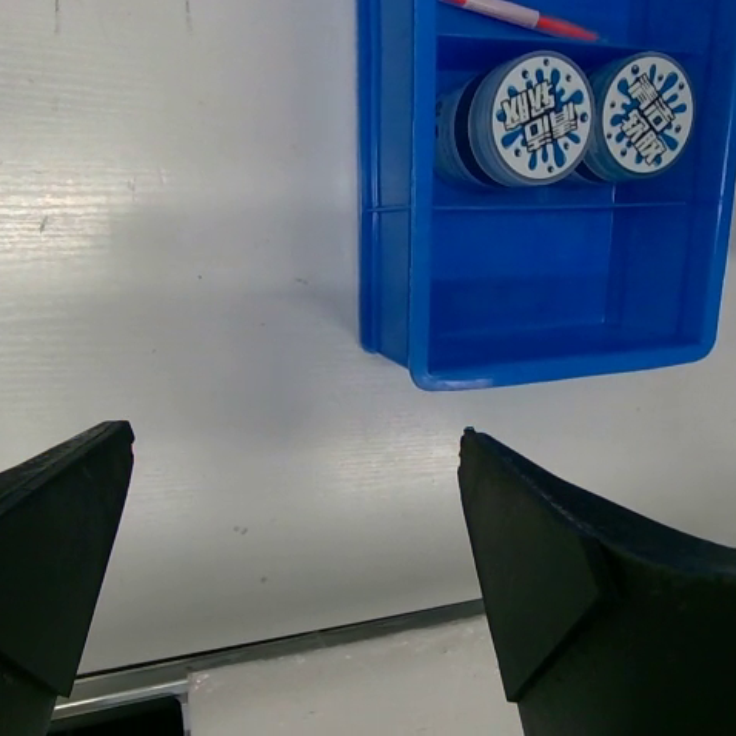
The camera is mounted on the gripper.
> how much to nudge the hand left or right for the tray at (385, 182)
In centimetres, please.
Right by 4.1 cm.
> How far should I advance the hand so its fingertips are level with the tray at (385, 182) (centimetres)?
Approx. 19.7 cm.
